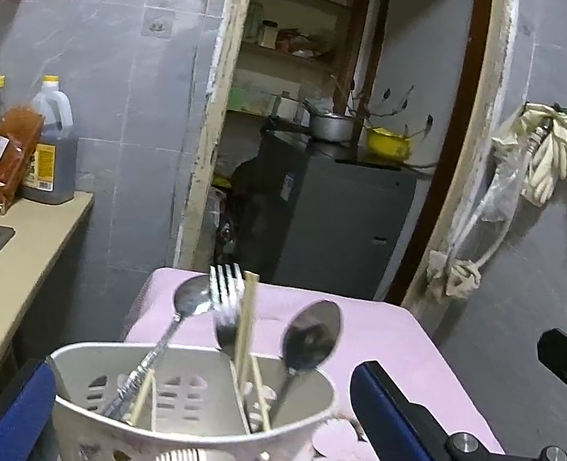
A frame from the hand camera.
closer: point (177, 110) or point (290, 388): Point (290, 388).
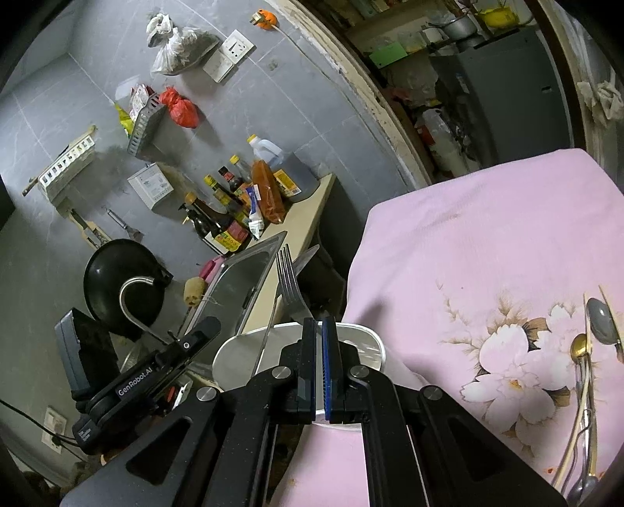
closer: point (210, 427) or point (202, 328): Point (210, 427).
